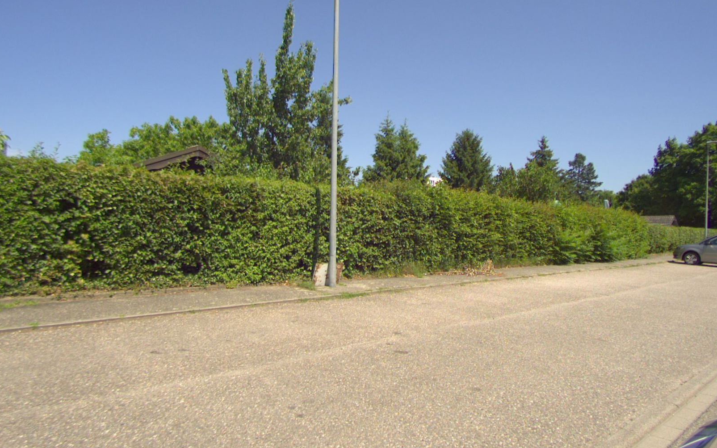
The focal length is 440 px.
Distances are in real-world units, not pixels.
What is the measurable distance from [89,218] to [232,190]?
2.63 m

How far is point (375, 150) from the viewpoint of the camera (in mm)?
40182

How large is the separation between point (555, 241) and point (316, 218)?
1202 cm

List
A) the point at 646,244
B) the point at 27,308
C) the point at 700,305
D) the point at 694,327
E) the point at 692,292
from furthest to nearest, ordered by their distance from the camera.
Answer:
the point at 646,244 > the point at 692,292 > the point at 700,305 > the point at 694,327 > the point at 27,308

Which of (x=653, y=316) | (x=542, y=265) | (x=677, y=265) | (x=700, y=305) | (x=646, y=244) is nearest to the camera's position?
(x=653, y=316)

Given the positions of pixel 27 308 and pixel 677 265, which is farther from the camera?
pixel 677 265

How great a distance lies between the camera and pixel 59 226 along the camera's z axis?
6.93 meters

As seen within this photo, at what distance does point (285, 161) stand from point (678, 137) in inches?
2423

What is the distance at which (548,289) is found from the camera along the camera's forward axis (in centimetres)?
1087

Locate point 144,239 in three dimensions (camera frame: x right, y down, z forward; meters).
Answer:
(-3.77, 0.26, 7.61)

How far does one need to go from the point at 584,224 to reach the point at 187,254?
1767 cm

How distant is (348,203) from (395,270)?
2150 millimetres

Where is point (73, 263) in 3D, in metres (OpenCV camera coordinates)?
(-4.69, 0.63, 7.03)

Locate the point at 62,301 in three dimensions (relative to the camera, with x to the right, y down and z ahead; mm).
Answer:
(-4587, 1155, 6584)

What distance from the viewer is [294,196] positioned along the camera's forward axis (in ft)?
31.4

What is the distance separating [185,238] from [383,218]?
16.9 ft

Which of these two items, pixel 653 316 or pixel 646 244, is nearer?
pixel 653 316

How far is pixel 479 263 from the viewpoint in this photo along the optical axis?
1453 centimetres

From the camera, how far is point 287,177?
35.0 ft

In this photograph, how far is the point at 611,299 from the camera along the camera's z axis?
9.84 meters

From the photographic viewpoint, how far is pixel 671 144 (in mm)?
57035

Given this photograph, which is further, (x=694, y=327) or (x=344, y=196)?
(x=344, y=196)

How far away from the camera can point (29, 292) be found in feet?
21.3
